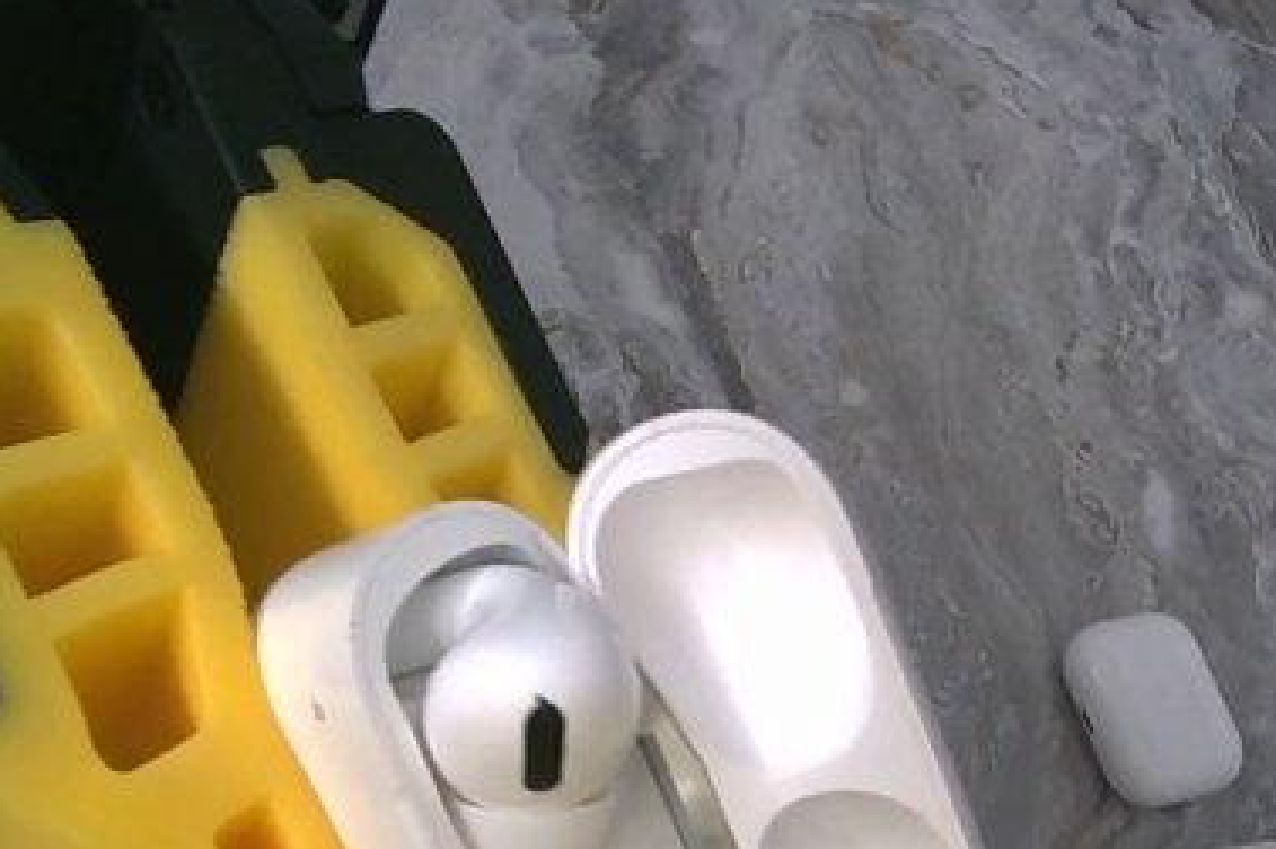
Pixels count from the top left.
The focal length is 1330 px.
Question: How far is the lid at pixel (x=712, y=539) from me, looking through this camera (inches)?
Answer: It's 4.0 inches away.

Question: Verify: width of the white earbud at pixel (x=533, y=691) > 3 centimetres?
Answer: No.

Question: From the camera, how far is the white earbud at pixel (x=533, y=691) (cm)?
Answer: About 8.9 centimetres from the camera.

